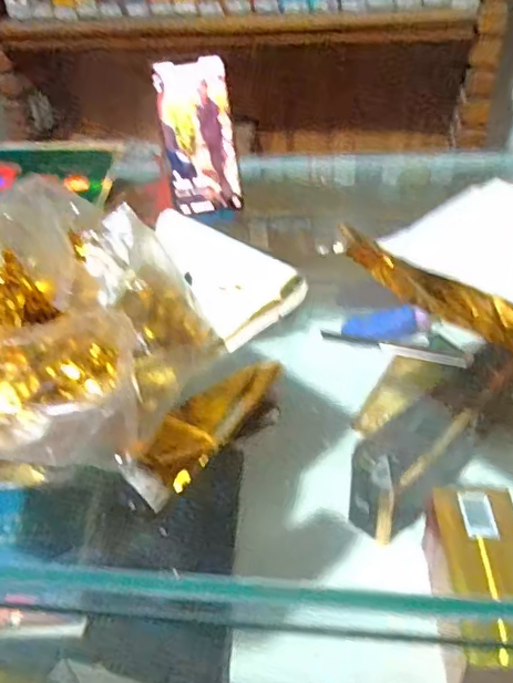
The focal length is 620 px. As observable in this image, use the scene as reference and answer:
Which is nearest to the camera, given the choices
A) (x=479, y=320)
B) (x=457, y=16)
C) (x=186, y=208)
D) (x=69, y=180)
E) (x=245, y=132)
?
(x=479, y=320)

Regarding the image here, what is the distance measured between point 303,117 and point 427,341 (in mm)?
1057

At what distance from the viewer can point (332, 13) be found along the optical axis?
1.354 meters

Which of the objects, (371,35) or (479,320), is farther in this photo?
(371,35)

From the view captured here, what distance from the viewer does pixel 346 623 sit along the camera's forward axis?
1.083 ft

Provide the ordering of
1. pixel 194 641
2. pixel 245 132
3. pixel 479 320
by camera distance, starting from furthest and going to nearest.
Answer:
pixel 245 132 > pixel 194 641 > pixel 479 320

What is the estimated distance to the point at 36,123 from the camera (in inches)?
62.56

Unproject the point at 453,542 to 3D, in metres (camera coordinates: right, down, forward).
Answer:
(0.159, 0.163, 0.507)

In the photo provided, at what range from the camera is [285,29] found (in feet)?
4.532

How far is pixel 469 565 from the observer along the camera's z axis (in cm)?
49.3

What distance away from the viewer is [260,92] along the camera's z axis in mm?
1672

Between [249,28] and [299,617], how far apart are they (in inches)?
53.23

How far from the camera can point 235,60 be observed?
1.613m

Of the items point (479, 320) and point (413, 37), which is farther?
point (413, 37)

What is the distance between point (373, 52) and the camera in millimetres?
1497

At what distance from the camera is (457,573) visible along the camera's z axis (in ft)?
1.628

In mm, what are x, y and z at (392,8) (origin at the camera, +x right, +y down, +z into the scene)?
(289, -709, 1328)

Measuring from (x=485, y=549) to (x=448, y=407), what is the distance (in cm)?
13.6

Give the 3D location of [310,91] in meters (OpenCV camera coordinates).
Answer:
(0.142, -0.659, 1.640)

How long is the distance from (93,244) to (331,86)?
138.4 cm

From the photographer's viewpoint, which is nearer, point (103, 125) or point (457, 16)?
point (457, 16)

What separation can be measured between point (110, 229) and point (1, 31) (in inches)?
54.14

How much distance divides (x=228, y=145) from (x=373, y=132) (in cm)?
111.8
